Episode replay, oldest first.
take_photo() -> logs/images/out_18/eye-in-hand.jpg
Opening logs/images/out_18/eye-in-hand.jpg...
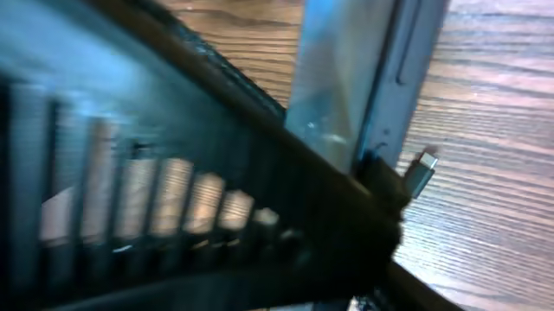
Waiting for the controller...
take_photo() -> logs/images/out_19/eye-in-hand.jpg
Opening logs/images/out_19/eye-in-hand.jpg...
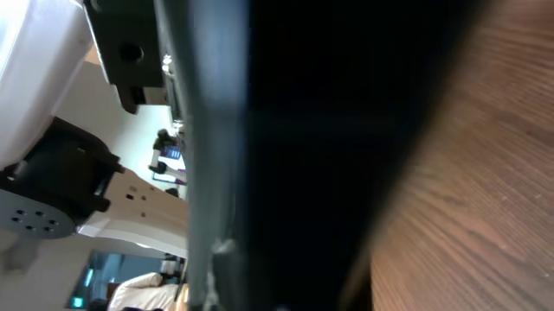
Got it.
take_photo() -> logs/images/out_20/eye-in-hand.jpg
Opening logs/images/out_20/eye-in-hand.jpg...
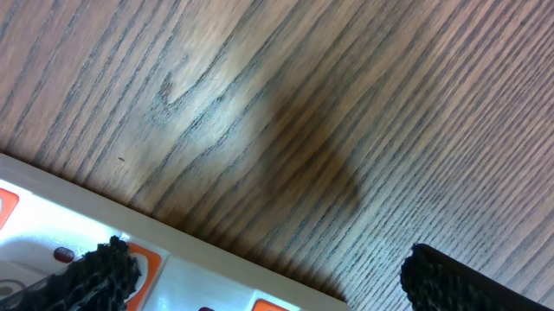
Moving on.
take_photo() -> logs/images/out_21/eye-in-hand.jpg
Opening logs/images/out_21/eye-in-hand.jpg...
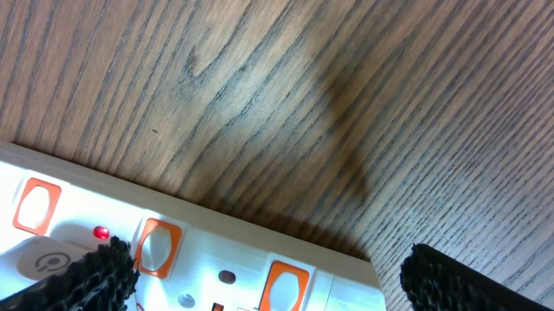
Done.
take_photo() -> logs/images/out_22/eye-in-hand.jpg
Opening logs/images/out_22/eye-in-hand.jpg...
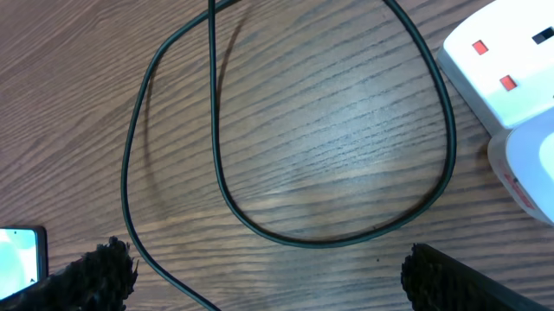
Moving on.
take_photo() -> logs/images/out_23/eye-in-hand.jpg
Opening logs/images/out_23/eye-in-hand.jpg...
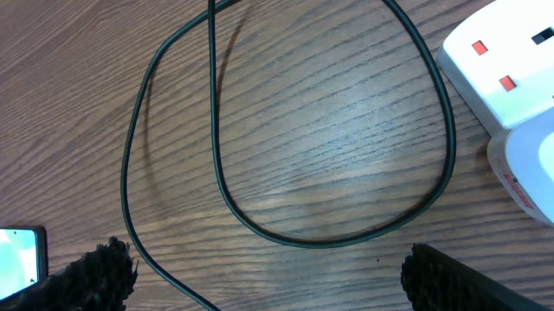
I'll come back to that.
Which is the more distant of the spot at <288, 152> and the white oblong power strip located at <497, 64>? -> The spot at <288, 152>.
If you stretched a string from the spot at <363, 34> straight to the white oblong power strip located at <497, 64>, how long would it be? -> Approx. 8 centimetres.
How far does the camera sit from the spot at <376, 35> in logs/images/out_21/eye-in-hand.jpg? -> Approx. 11 centimetres.
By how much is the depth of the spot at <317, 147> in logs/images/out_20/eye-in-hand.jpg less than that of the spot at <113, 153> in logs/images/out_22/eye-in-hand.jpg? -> 15 centimetres.
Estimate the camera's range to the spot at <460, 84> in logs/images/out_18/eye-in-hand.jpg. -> Approx. 14 centimetres.
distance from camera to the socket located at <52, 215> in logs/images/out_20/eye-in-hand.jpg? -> Approx. 10 centimetres.
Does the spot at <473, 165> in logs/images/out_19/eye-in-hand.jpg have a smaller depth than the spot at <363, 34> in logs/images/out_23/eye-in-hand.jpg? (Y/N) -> N.
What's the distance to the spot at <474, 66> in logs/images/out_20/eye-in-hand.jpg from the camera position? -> Approx. 11 centimetres.
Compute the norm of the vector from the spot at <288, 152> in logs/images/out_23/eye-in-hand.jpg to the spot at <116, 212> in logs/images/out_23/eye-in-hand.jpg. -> Approx. 18 centimetres.
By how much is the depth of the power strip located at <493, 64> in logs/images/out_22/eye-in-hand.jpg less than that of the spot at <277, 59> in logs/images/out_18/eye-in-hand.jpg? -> 4 centimetres.
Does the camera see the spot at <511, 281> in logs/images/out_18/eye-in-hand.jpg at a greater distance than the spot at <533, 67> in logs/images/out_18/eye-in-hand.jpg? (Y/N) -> Y.
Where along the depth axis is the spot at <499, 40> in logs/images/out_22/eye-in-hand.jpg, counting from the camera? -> Approx. 14 centimetres.
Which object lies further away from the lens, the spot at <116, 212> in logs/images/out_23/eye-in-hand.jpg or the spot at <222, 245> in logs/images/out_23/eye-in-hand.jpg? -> The spot at <116, 212> in logs/images/out_23/eye-in-hand.jpg.
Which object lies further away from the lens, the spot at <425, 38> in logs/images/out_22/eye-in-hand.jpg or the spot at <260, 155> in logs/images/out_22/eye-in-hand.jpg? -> The spot at <260, 155> in logs/images/out_22/eye-in-hand.jpg.
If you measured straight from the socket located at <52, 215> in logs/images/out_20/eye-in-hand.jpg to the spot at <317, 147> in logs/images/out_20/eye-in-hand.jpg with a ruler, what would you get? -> Approx. 10 centimetres.
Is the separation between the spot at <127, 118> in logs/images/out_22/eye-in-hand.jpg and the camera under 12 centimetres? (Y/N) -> N.
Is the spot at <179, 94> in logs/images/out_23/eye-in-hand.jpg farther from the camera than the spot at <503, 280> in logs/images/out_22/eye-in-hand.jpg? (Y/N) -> Y.
